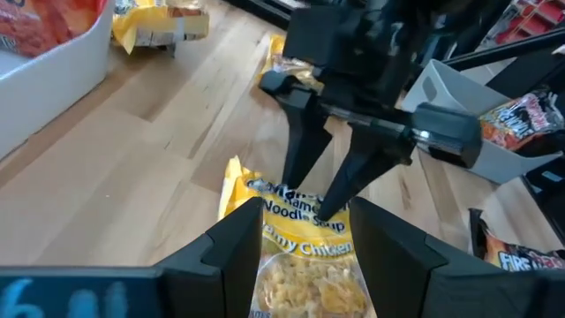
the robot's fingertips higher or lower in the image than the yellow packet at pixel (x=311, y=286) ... Higher.
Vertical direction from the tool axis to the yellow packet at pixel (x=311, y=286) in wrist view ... Down.
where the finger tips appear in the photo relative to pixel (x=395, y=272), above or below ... Above.
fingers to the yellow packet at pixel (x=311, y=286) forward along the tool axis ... 4 centimeters.
